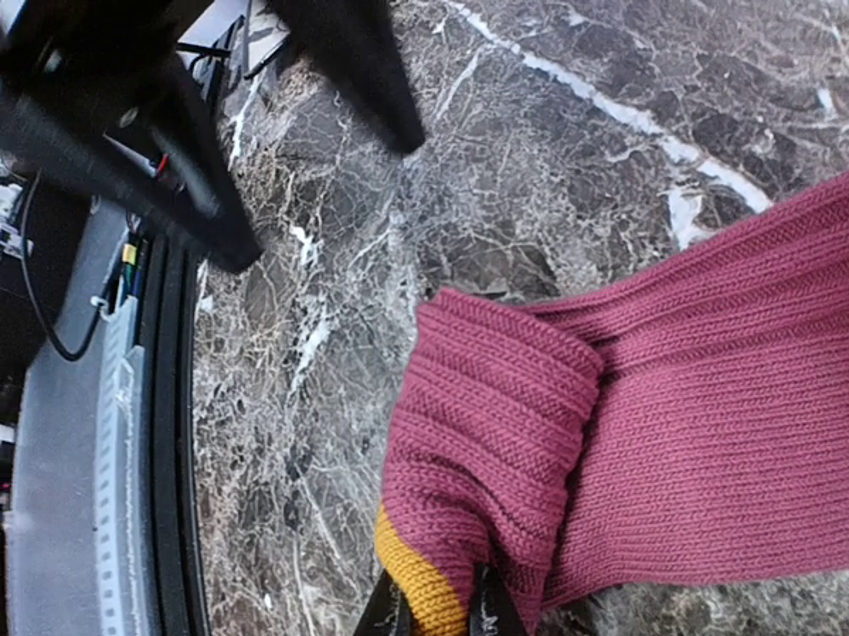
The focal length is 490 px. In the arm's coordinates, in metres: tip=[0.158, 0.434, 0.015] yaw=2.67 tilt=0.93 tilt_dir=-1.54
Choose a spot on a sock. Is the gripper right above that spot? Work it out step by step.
Sock: pixel (690, 424)
Where the gripper would land: (441, 586)
Error right in the picture ≈ 0.051 m
Error up in the picture ≈ 0.029 m
Picture right, in the arm's axes = (cos(yaw), sin(yaw)) = (cos(2.67), sin(2.67)) = (-0.891, 0.454)
Picture up, in the arm's axes = (-sin(yaw), cos(yaw)) = (-0.454, -0.891)
Move = error right × picture right + error up × picture up = 0.051 × (-0.891, 0.454) + 0.029 × (-0.454, -0.891) = (-0.059, -0.003) m
Goal = tip + move = (0.158, 0.434) + (-0.059, -0.003) = (0.099, 0.431) m
Length of the move = √((-0.059)² + (-0.003)²) = 0.059 m
Lined up (within 0.02 m)? 0.059 ≥ 0.02, so no
